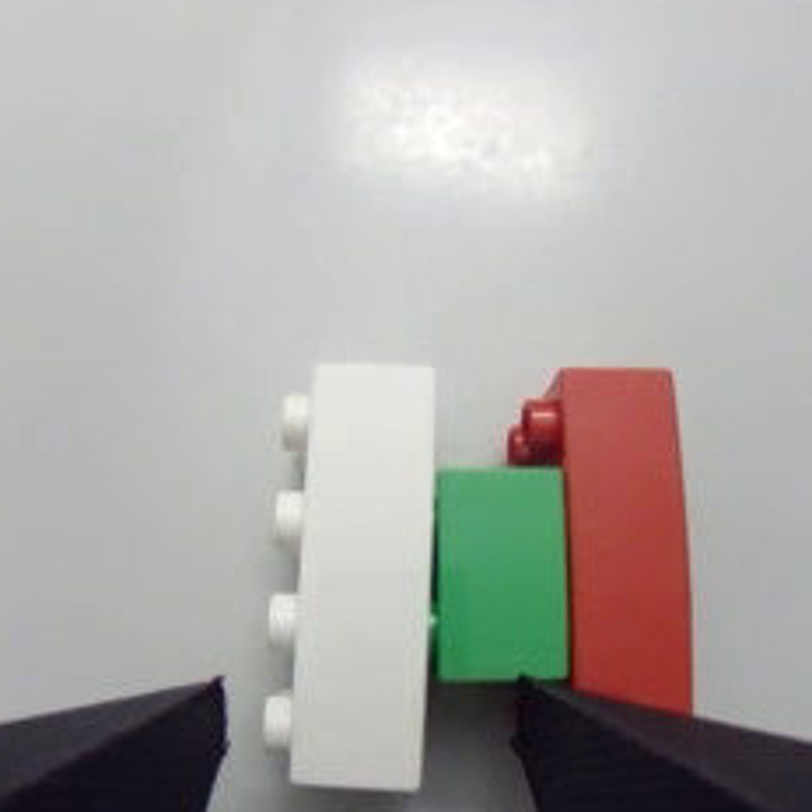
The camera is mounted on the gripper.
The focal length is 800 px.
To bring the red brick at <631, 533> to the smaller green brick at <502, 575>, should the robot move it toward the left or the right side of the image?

Left

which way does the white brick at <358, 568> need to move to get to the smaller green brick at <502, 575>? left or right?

Right

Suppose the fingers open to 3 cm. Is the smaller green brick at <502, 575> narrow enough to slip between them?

Yes

